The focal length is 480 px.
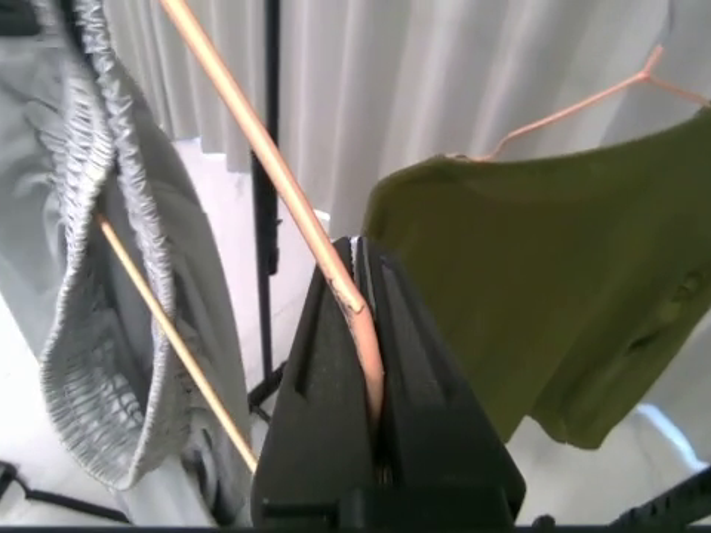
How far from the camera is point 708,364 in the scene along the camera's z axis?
3.712 feet

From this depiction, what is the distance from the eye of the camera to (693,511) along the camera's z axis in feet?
1.915

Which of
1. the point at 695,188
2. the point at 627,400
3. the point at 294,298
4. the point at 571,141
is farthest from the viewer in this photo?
the point at 294,298

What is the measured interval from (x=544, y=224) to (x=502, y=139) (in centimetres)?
73.7

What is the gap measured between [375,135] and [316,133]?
0.235 m

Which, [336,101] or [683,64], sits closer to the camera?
[683,64]

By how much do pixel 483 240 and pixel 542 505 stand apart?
0.939 m

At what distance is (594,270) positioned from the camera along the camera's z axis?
1.816 ft

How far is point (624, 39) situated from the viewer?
36.12 inches

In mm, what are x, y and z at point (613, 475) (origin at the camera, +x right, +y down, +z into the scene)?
(647, 528, 1247)

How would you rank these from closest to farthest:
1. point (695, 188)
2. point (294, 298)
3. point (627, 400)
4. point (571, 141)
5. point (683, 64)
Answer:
1. point (695, 188)
2. point (627, 400)
3. point (683, 64)
4. point (571, 141)
5. point (294, 298)

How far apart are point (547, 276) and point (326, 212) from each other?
1.243m

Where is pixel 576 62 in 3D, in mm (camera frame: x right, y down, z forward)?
(440, -408, 987)

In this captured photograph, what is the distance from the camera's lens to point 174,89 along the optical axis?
1.882m

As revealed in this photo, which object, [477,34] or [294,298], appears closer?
[477,34]

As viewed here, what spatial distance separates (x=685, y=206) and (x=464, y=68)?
77.2cm

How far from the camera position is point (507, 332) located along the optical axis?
2.042ft

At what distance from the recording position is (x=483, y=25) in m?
1.066

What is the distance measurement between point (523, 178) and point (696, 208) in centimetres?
19.2

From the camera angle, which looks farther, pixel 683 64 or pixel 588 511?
pixel 588 511

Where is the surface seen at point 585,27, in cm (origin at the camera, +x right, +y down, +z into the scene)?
(43.9, -45.9, 94.6)

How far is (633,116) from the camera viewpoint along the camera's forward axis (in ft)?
3.196

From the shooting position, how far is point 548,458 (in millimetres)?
1259
